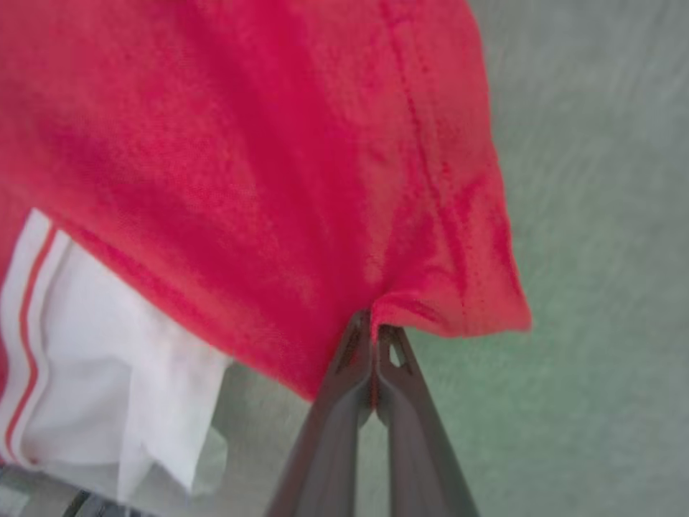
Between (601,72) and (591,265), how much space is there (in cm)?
5.3

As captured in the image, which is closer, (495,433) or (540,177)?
(540,177)

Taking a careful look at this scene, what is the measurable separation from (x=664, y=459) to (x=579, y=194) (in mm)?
110

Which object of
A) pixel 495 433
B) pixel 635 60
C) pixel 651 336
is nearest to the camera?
pixel 635 60

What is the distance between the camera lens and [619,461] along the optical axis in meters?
0.123

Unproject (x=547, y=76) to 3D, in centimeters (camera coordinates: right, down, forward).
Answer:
(5.1, -4.6, 8.4)

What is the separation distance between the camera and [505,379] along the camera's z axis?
0.396ft

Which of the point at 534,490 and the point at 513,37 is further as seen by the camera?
the point at 534,490

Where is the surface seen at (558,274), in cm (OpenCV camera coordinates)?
(6.5, 0.5, 10.3)

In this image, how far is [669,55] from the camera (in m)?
0.078

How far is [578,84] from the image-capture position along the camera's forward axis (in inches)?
3.29

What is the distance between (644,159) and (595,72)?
0.089ft

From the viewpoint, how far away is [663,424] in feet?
0.374

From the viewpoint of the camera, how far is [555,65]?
0.083m

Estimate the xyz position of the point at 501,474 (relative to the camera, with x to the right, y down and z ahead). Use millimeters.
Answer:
(62, 86, 136)

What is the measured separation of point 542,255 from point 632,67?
5.3 cm

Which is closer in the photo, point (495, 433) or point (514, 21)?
point (514, 21)

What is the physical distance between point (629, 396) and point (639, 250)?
5.4 cm

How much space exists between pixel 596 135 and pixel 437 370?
8.8 cm

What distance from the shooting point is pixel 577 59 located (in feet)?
0.269

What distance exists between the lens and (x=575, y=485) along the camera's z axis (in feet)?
0.430

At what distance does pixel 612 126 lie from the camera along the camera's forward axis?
8.5 cm

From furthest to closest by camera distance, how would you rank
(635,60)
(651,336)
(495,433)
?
(495,433), (651,336), (635,60)
